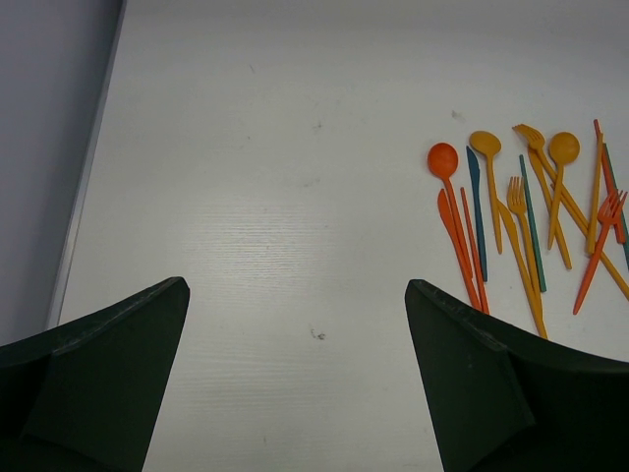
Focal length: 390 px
1. Is the strip of image to the left of the orange spoon located at (442,154) narrower than the strip to its right?
no
2. Which image half, right or left, should the arm drop a lid in so it shares a side with the teal knife located at (475,172)?
right
